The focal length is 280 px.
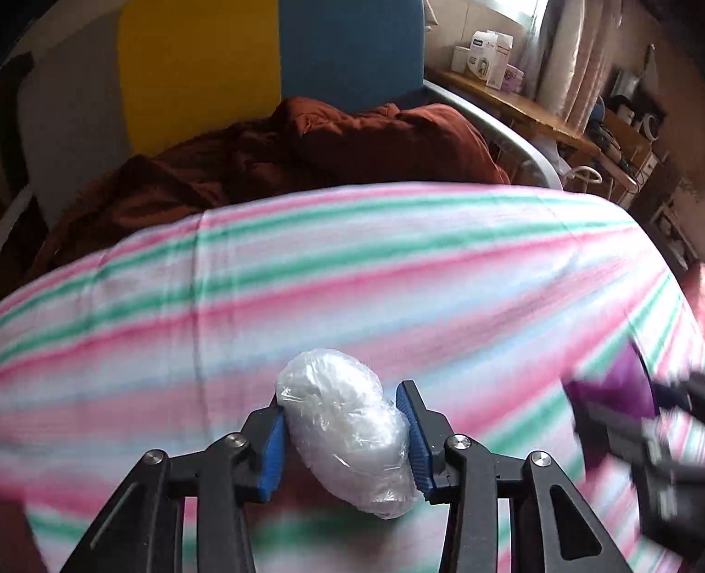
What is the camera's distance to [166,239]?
172 mm

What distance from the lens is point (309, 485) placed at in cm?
9.7

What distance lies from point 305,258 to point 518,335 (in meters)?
0.144

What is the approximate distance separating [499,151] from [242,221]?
53.0 cm

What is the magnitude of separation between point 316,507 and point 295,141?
1.419 feet

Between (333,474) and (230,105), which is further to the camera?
(230,105)

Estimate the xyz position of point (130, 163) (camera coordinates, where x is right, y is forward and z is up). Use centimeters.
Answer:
(-32.0, 28.7, 19.0)

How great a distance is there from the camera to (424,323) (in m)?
0.153

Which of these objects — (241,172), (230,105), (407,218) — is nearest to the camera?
(407,218)

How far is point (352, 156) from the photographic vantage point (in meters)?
0.320

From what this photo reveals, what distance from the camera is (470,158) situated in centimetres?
26.1

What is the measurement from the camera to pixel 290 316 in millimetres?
146

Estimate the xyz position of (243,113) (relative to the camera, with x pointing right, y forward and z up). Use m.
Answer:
(-0.242, 0.519, 0.399)

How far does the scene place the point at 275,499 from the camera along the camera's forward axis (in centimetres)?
9.1

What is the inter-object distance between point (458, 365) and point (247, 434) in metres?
0.111

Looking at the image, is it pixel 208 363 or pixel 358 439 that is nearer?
pixel 358 439

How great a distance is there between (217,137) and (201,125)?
0.081m

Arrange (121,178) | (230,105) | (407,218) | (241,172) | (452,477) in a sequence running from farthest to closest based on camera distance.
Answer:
(230,105) > (241,172) > (121,178) > (407,218) > (452,477)

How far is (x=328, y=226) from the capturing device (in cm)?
19.1

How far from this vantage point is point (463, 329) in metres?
0.154

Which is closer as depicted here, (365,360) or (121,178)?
(365,360)

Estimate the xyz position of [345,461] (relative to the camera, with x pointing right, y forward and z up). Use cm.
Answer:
(-0.2, 7.4, -5.3)

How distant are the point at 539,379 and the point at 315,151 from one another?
14.38 inches
